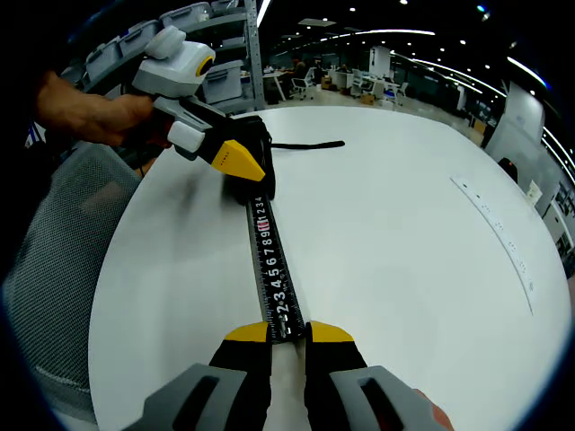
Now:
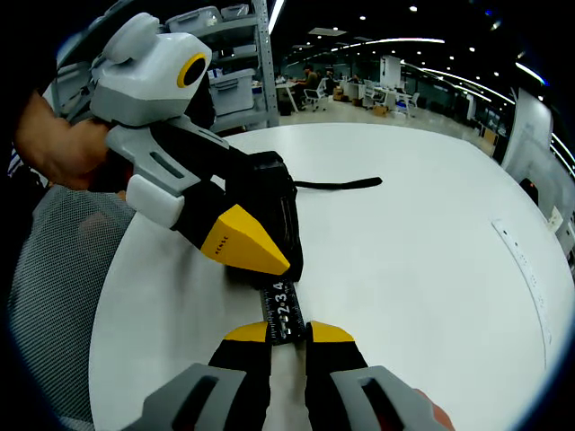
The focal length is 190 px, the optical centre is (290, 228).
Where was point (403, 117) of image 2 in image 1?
[391, 105]
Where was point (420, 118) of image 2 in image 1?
[409, 106]
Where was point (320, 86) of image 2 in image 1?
[308, 75]
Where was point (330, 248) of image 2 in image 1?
[298, 182]
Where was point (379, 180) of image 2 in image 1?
[343, 143]
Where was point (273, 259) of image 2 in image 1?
[254, 168]
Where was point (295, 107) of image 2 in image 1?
[282, 96]
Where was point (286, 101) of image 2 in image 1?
[274, 90]
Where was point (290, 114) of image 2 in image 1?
[278, 103]
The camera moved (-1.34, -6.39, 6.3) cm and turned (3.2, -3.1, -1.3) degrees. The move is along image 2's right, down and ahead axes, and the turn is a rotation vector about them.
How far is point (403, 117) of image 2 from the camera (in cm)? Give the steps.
Match in image 1: (391, 105)
Lens distortion: too large to triangulate
Depth by eye ≈ 323.0 cm
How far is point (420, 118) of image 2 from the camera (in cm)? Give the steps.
Match in image 1: (409, 106)
Lens distortion: too large to triangulate
Depth by eye ≈ 328.9 cm
